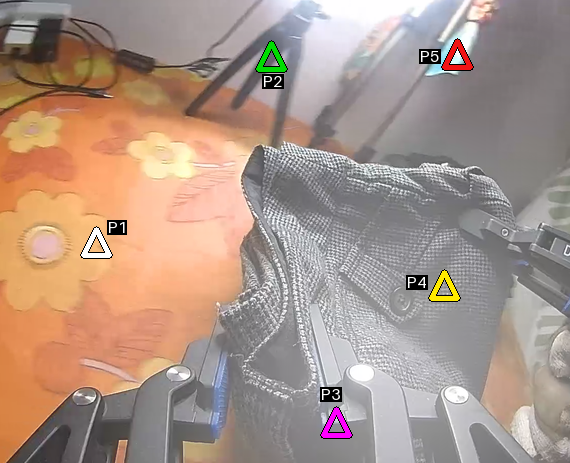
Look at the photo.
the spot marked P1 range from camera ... 7.8 inches.
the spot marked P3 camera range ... 2.5 inches.
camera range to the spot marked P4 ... 7.1 inches.
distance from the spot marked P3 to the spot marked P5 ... 18.0 inches.
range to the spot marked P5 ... 13.2 inches.
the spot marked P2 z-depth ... 13.0 inches.
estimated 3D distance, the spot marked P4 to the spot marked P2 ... 12.1 inches.
